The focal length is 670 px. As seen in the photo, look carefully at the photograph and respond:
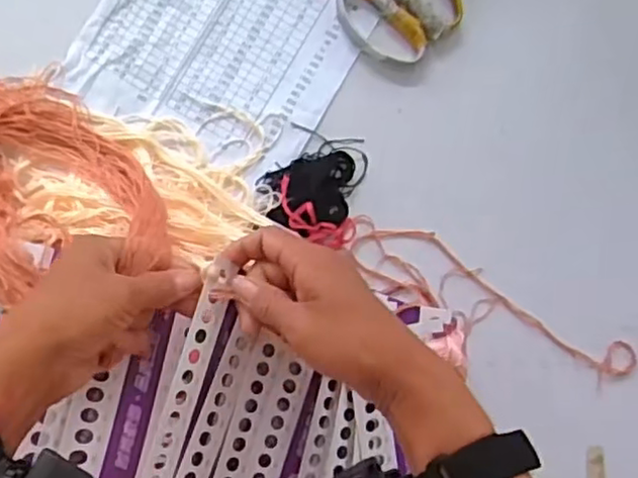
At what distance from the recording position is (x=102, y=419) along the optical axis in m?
0.43

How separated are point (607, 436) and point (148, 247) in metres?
0.42

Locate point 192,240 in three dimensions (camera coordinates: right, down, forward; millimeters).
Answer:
(-99, 1, 518)

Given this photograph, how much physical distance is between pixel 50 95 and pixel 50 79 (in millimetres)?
13

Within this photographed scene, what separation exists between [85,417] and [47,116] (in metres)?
0.24

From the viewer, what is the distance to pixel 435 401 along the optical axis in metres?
0.37

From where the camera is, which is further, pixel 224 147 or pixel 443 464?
pixel 224 147

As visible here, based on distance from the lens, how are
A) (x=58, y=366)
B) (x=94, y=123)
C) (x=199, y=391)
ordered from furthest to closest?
(x=94, y=123), (x=199, y=391), (x=58, y=366)

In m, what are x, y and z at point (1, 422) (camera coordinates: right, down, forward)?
(-0.156, 0.091, 0.316)

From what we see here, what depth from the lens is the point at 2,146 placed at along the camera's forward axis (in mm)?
516

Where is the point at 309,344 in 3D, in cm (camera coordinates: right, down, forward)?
(-0.5, 6.0, 38.3)

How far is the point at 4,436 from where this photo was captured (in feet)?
1.05

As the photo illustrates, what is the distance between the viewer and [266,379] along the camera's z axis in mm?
471

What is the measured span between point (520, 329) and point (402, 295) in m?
0.10

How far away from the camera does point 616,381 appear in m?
0.59

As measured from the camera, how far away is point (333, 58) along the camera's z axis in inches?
22.50

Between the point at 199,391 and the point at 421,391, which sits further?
the point at 199,391

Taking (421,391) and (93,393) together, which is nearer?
(421,391)

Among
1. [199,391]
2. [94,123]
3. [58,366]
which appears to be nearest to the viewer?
[58,366]

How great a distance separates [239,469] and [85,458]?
103 mm

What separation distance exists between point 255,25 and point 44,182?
0.22 meters

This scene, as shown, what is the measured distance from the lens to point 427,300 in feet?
1.84

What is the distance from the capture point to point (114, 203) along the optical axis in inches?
19.74
